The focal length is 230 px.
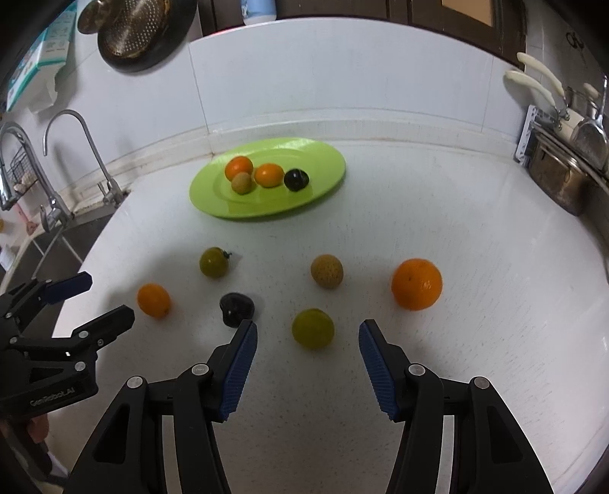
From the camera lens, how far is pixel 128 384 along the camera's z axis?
5.6cm

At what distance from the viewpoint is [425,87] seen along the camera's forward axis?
0.311 m

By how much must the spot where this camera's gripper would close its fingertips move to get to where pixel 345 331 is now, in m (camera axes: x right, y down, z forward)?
(0.027, 0.016, 0.040)

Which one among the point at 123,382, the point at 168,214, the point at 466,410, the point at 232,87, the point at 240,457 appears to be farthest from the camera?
the point at 232,87

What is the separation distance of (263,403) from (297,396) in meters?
0.024

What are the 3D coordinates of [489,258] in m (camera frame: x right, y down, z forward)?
(0.199, -0.003, 0.200)

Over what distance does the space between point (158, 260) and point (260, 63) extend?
356 mm

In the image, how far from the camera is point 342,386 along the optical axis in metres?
0.142

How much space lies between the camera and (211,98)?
0.331 m

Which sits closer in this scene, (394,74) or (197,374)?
(197,374)

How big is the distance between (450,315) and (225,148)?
455 millimetres

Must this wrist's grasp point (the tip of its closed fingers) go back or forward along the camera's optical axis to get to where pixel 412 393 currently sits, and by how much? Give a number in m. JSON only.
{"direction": "back", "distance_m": 0.064}

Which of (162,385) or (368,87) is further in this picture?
(368,87)

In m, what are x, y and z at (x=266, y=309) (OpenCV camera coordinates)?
(-0.034, 0.039, 0.186)

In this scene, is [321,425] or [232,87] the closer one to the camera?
[321,425]

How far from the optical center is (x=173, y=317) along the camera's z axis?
0.184 metres

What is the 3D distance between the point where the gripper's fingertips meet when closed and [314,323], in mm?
23

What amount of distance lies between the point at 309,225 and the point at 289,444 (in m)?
0.203

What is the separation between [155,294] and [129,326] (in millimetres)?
47

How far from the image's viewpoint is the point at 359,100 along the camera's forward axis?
34.9 cm

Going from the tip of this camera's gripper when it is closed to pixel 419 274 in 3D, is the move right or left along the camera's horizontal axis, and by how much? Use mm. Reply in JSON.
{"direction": "right", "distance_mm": 79}

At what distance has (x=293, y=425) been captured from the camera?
4.98 inches

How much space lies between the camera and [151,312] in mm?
170

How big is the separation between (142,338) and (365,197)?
28.9 cm

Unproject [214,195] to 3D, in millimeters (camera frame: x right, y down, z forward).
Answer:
(-125, -88, 286)

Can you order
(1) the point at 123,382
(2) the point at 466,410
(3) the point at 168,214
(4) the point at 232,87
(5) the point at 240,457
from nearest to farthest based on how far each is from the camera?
1. (2) the point at 466,410
2. (5) the point at 240,457
3. (1) the point at 123,382
4. (3) the point at 168,214
5. (4) the point at 232,87

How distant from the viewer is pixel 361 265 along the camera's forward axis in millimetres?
209
